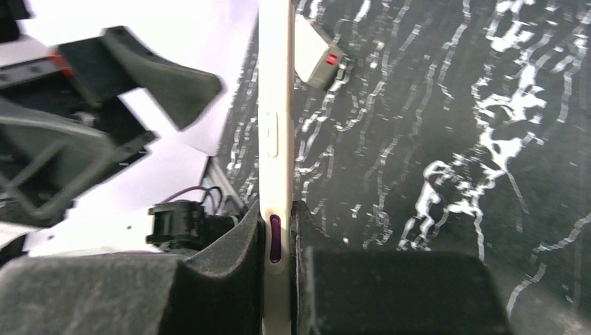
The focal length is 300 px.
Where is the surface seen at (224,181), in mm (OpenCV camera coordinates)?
(-159, 23, 676)

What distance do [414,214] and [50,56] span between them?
316mm

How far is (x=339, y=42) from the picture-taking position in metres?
0.397

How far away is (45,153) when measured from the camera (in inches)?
6.59

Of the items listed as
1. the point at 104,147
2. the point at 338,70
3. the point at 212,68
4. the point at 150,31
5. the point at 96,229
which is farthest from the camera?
the point at 212,68

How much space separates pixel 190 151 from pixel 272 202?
0.701m

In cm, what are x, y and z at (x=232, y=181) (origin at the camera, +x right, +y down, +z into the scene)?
(-13.4, 2.2, 63.8)

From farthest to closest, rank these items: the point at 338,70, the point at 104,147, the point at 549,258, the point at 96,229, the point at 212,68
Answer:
1. the point at 212,68
2. the point at 96,229
3. the point at 338,70
4. the point at 549,258
5. the point at 104,147

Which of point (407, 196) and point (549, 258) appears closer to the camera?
point (549, 258)

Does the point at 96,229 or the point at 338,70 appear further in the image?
the point at 96,229

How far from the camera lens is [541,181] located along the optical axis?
191 mm

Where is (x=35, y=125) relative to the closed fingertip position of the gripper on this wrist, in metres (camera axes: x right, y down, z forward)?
(-0.126, -0.041, 0.004)

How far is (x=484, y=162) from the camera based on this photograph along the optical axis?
0.726ft

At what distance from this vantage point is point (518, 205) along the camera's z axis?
19.9 cm

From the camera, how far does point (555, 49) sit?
0.645ft

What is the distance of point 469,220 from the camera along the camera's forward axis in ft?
0.734

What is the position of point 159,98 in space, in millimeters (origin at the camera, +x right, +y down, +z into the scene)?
(-115, -60, 253)

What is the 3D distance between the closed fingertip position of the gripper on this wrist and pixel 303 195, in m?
0.262

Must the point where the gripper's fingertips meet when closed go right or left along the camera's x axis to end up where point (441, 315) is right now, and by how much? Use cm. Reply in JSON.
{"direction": "right", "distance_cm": 2.2}

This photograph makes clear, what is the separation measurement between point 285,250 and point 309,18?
458mm

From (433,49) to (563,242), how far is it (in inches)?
7.27

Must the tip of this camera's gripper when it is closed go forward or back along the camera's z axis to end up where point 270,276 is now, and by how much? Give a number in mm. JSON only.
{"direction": "back", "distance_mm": 42}

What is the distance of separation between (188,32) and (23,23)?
0.476 meters

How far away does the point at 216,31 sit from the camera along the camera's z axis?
2.227 feet

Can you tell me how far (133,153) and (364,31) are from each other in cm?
28.8

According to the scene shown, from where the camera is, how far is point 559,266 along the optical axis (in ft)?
0.579

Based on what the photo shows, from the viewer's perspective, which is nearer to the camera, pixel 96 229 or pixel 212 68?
pixel 96 229
